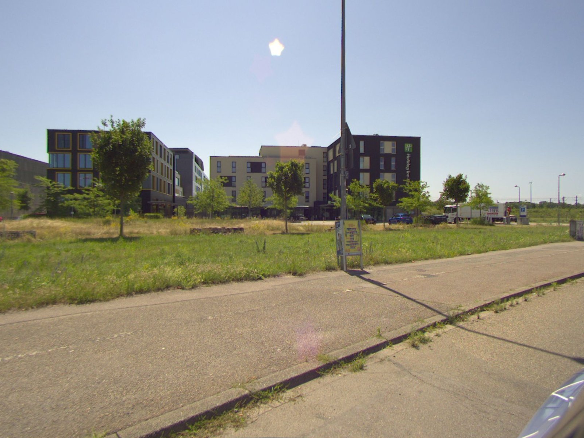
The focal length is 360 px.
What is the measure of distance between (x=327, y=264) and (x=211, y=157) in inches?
2772

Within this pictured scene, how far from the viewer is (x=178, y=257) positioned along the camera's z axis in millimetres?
9351

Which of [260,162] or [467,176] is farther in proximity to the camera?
[260,162]

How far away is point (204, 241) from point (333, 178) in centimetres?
6357

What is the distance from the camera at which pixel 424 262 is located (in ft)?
36.6

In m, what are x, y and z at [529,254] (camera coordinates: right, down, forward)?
(8.63, 1.23, 13.69)

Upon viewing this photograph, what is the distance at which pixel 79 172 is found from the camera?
63.0 m

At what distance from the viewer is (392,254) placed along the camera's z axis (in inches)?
435

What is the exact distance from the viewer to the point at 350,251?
929 centimetres

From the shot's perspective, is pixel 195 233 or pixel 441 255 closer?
pixel 441 255

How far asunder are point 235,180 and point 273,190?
50.4 meters

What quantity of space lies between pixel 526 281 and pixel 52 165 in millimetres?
73183

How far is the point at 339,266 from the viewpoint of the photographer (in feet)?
31.4

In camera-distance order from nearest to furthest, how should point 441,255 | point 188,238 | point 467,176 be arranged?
point 441,255 < point 188,238 < point 467,176

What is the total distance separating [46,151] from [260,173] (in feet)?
131

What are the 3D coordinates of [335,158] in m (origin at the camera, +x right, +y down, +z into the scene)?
(9.07, -12.10, 75.76)

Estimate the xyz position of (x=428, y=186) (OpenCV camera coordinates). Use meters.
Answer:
(18.66, -4.32, 50.83)

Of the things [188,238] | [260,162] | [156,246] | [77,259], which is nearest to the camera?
[77,259]

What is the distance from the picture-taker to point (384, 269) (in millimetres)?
9406

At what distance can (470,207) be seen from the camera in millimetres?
62019

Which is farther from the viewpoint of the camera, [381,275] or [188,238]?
[188,238]

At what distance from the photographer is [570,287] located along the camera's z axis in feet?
25.8

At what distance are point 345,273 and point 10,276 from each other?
7.16 m
